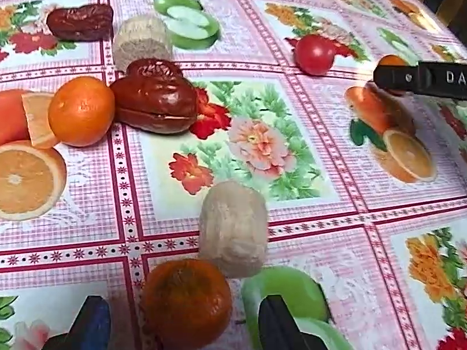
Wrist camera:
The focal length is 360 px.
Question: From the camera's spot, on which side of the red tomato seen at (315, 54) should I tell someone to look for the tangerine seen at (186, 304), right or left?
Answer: left

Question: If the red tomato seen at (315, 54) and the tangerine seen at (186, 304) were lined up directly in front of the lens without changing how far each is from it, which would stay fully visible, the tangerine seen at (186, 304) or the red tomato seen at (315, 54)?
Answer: the tangerine

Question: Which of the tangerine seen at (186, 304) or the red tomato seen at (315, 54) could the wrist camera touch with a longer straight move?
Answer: the red tomato

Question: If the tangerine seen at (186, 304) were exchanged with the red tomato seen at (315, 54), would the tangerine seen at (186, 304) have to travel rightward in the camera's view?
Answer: yes

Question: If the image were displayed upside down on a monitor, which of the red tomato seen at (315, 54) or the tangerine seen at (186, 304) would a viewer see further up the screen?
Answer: the tangerine

